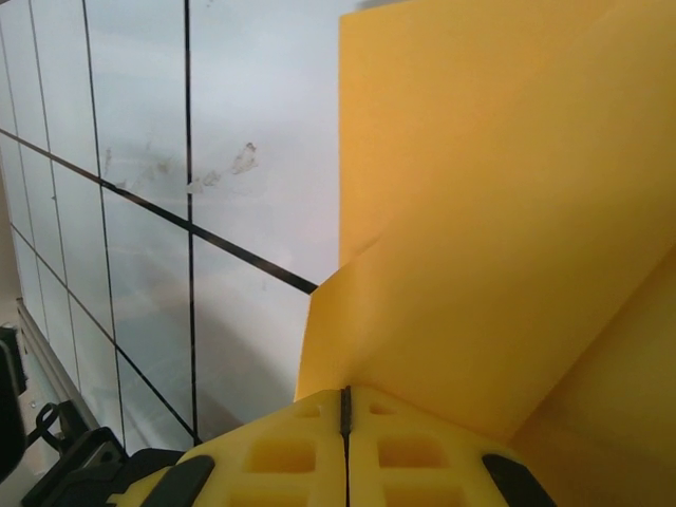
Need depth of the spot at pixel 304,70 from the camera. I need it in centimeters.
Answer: 10.1 cm.
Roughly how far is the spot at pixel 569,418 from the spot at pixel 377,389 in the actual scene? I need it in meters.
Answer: 0.038 m.
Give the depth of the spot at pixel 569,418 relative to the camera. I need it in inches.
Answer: 2.8 in.
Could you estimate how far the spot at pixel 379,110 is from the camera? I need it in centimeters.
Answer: 8.7 cm.
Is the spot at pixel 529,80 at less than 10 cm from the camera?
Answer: Yes.
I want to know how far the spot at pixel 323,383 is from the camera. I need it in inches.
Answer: 4.0 in.
